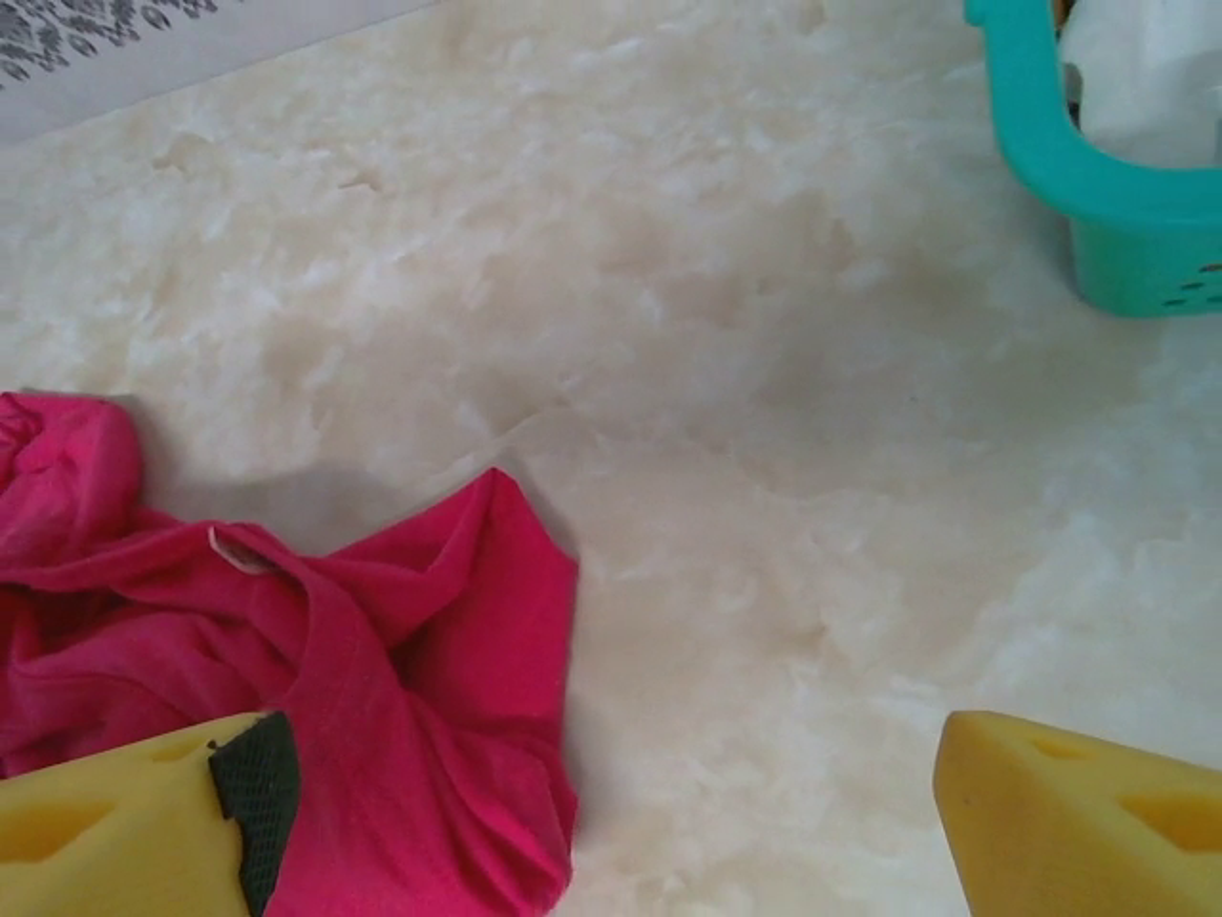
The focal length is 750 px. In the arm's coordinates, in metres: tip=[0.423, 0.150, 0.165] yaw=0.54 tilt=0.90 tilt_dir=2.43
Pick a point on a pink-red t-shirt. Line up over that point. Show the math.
Pink-red t-shirt: at (382, 669)
Where the gripper would land: (796, 761)
Error right in the picture ≈ -0.122 m
Error up in the picture ≈ 0.028 m
Picture right, in the arm's axes = (cos(yaw), sin(yaw)) = (cos(0.54), sin(0.54)) = (0.858, 0.514)
Picture up, in the arm's axes = (-sin(yaw), cos(yaw)) = (-0.514, 0.858)
Move = error right × picture right + error up × picture up = -0.122 × (0.858, 0.514) + 0.028 × (-0.514, 0.858) = (-0.119, -0.039) m
Goal = tip + move = (0.423, 0.150) + (-0.119, -0.039) = (0.304, 0.111) m
Length of the move = √((-0.119)² + (-0.039)²) = 0.125 m
Already lined up (within 0.02 m)? 0.125 ≥ 0.02, so no
